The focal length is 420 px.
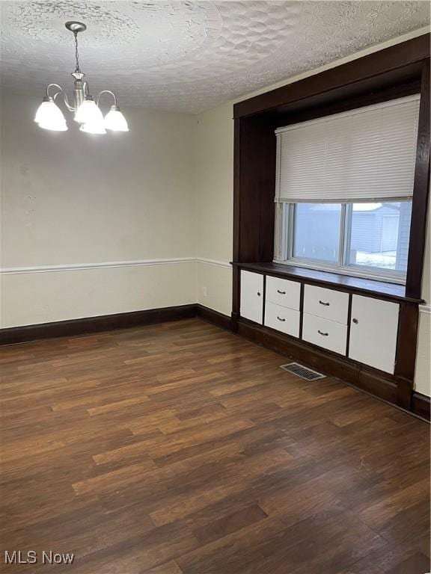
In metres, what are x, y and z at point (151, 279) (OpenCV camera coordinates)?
(-0.79, -0.10, 5.15)

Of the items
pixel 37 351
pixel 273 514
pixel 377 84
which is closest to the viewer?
pixel 273 514

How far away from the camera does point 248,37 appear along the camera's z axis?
2.74m

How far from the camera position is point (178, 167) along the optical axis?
5.10 metres

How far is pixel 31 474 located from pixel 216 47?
293 centimetres

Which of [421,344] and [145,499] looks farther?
[421,344]

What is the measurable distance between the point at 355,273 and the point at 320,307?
0.50m

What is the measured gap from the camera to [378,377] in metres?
3.16

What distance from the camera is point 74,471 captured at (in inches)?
89.4

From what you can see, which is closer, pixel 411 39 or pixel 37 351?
pixel 411 39

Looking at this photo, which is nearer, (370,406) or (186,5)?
(186,5)

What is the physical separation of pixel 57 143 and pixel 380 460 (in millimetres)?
4076

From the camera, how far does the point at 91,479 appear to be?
2.21 metres

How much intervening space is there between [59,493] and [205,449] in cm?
82

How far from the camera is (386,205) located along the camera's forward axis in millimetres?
3543

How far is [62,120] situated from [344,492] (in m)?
2.66

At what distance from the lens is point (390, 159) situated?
3.32 metres

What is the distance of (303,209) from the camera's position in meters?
4.40

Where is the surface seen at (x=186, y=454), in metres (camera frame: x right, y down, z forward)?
(-0.17, 0.98, 2.43)

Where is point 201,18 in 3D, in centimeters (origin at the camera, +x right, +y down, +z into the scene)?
(-8, -158, 245)

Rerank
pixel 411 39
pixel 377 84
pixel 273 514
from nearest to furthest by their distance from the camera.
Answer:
pixel 273 514 → pixel 411 39 → pixel 377 84

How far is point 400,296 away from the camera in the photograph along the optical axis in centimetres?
294

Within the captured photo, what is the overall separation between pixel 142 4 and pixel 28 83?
6.64 ft
